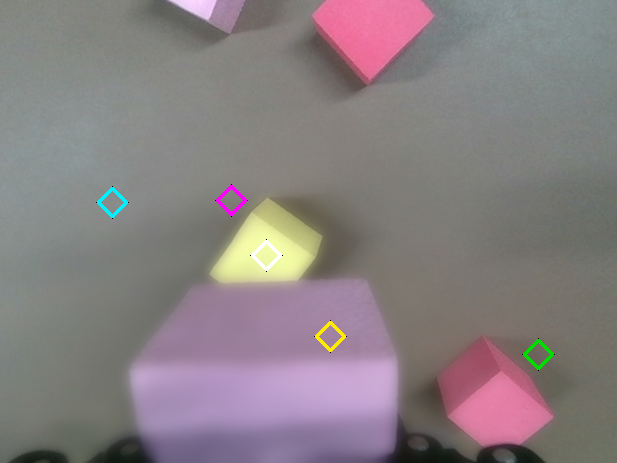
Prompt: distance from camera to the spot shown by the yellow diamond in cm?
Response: 11.3 cm.

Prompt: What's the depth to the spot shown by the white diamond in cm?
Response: 35.8 cm.

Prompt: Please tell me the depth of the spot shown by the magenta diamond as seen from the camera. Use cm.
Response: 41.2 cm.

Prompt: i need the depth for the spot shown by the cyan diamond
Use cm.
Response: 42.5 cm.

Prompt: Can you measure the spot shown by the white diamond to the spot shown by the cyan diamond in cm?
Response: 16.7 cm.

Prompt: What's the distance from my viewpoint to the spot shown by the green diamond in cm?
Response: 41.5 cm.

